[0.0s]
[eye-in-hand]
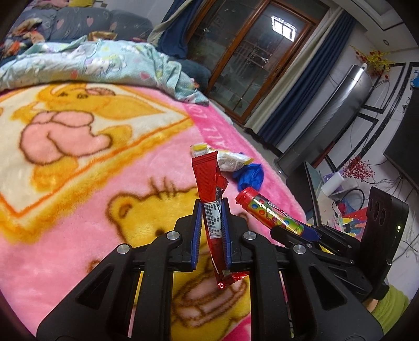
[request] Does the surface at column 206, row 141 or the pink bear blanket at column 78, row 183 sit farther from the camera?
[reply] The surface at column 206, row 141.
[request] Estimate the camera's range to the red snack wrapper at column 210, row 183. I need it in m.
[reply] 0.109 metres.
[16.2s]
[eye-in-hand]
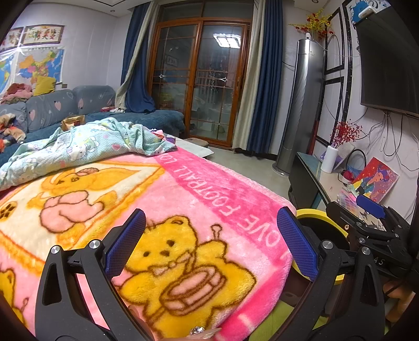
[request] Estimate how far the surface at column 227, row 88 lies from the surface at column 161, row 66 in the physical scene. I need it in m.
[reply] 1.254 metres.
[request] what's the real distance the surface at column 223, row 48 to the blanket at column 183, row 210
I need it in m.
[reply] 2.643 metres.
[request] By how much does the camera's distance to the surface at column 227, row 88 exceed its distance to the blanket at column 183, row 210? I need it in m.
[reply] 1.998 metres.
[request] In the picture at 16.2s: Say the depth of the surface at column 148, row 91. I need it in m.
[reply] 2.512 metres.
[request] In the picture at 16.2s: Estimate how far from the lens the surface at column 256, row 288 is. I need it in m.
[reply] 0.176 metres.
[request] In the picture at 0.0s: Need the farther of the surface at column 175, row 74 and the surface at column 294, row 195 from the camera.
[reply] The surface at column 294, row 195.
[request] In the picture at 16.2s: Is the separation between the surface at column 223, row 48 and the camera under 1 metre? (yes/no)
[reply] No.
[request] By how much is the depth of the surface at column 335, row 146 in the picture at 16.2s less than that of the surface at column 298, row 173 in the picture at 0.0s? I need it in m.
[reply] 0.327 metres.
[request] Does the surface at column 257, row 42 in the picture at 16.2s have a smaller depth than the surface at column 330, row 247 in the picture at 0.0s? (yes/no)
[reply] No.
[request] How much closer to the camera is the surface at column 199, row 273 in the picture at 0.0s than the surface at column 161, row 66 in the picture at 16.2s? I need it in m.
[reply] 2.220 metres.
